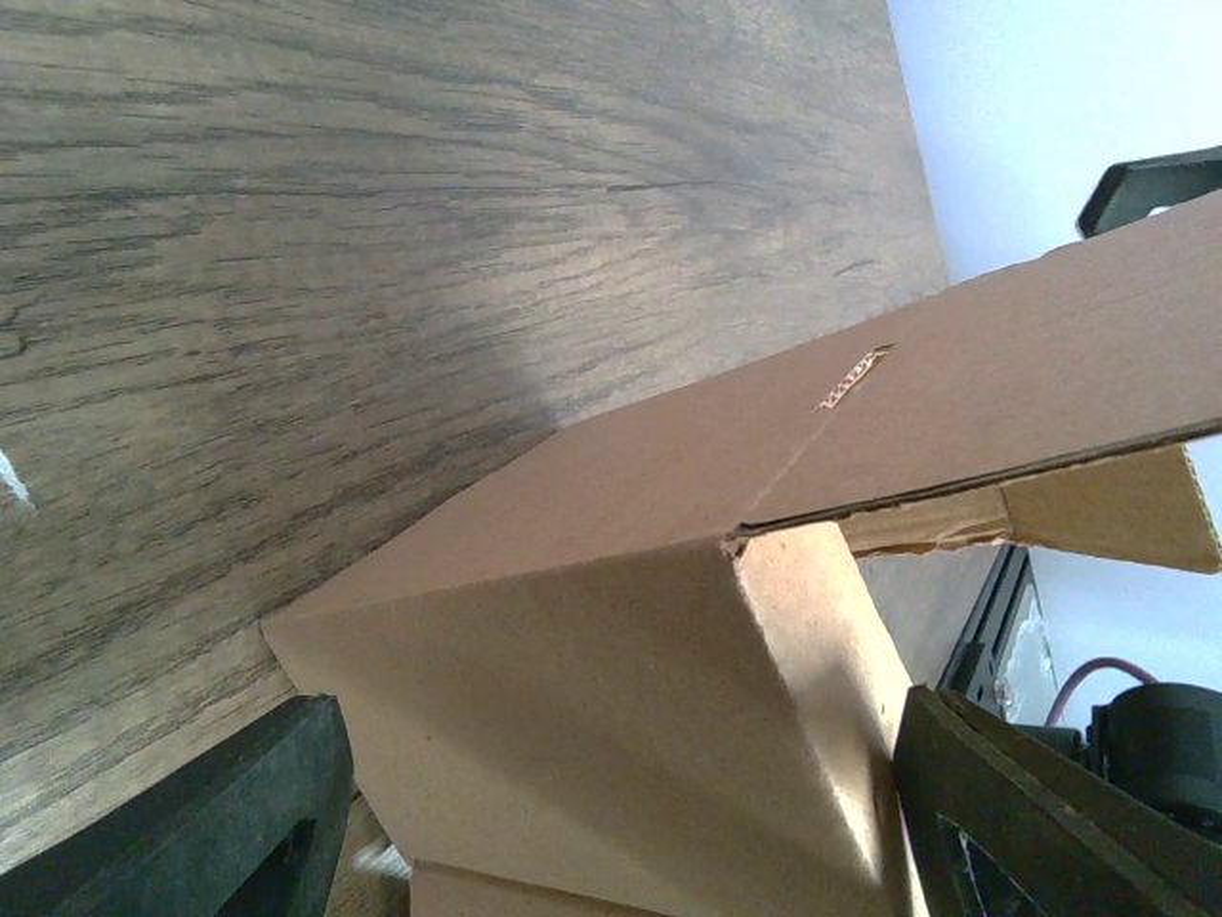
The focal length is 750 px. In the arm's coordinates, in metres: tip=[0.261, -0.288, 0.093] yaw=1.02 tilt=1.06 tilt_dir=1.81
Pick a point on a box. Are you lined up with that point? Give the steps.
Box: pixel (617, 677)
Where the gripper would land, going straight down: (623, 737)
Offset right in the image ≈ -0.007 m
Offset up in the image ≈ 0.008 m
Image right, in the arm's axes = (cos(yaw), sin(yaw)) = (cos(1.02), sin(1.02)) = (0.523, 0.852)
Image up, in the arm's axes = (-sin(yaw), cos(yaw)) = (-0.852, 0.523)
Move = offset right * image right + offset up * image up = -0.007 * (0.523, 0.852) + 0.008 * (-0.852, 0.523) = (-0.010, -0.002) m
Target = tip + move = (0.261, -0.288) + (-0.010, -0.002) = (0.251, -0.290) m
Length of the move = sqrt((-0.010)^2 + (-0.002)^2) = 0.010 m
Lined up (within 0.02 m)? 0.010 < 0.02, so yes
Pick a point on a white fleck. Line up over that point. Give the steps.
White fleck: pixel (10, 478)
Where the gripper would land, going straight down: (623, 737)
Offset right in the image ≈ -0.050 m
Offset up in the image ≈ 0.038 m
Image right, in the arm's axes = (cos(yaw), sin(yaw)) = (cos(1.02), sin(1.02)) = (0.523, 0.852)
Image up, in the arm's axes = (-sin(yaw), cos(yaw)) = (-0.852, 0.523)
Move = offset right * image right + offset up * image up = -0.050 * (0.523, 0.852) + 0.038 * (-0.852, 0.523) = (-0.059, -0.023) m
Target = tip + move = (0.261, -0.288) + (-0.059, -0.023) = (0.202, -0.311) m
Length of the move = sqrt((-0.059)^2 + (-0.023)^2) = 0.063 m
Lined up already (within 0.02 m)? 0.063 >= 0.02, so no
